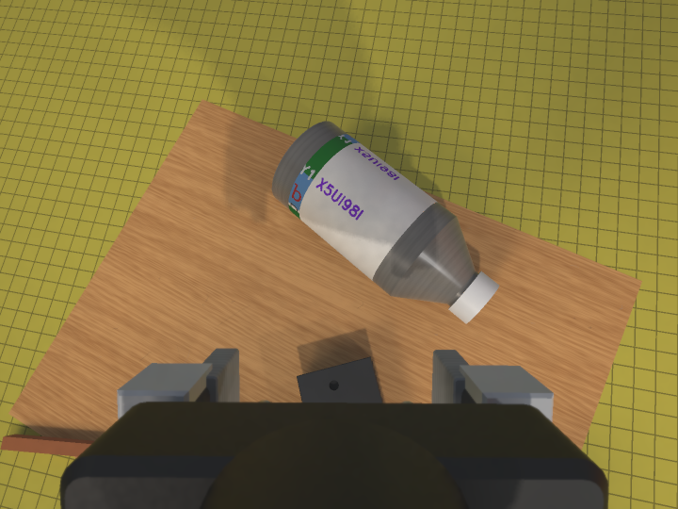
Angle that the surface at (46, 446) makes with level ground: 0 degrees
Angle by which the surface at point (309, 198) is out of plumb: 47 degrees
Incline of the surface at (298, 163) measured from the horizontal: 20 degrees
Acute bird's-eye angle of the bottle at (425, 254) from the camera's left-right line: 42 degrees
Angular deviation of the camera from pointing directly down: 15 degrees
